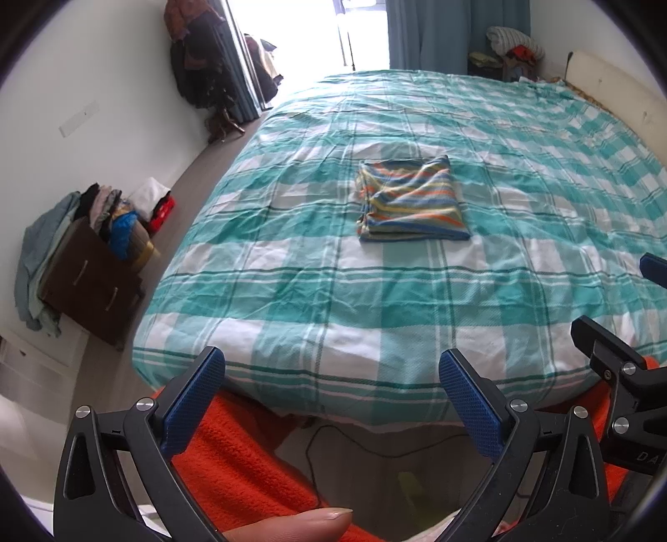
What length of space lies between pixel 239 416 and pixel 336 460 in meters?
0.483

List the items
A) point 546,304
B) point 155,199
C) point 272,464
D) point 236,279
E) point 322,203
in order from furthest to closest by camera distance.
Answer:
point 155,199, point 322,203, point 236,279, point 546,304, point 272,464

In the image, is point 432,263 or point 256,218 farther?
point 256,218

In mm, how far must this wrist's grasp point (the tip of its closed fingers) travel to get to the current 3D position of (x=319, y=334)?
200

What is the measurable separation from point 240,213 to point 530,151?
87.5cm

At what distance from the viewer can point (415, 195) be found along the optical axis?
47.1 cm

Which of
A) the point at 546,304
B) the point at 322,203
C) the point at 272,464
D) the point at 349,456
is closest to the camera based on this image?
the point at 272,464

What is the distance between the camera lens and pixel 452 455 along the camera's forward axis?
555 mm

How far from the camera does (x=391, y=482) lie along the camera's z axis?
54.4cm

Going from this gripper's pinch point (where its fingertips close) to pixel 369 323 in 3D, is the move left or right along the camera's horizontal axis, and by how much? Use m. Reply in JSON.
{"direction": "right", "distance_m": 0.051}

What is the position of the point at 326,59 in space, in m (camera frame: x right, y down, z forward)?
(-0.051, -2.663, 2.342)

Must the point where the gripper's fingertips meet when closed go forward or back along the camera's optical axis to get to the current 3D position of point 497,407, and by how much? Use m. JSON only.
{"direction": "back", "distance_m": 0.063}

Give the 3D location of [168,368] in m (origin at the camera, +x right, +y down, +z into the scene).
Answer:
(-0.270, 0.154, 0.347)

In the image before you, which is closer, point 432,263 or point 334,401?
point 334,401

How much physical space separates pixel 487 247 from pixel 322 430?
25.97 inches

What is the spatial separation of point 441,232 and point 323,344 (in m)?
0.267

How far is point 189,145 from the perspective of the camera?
75.45 inches

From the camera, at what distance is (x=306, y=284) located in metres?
0.388

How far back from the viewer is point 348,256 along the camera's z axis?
40.8cm

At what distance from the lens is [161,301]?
43.9cm

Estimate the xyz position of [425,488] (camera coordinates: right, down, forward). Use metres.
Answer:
(0.270, 0.605, 0.511)

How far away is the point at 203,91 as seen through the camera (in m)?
1.666

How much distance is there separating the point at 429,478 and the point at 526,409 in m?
0.741

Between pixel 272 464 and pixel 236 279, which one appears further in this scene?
pixel 236 279

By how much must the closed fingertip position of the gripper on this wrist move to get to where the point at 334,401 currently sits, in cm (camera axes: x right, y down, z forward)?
(0.6, 12.5, 16.9)

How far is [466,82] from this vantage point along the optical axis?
3.427 ft

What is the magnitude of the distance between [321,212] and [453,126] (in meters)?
0.578
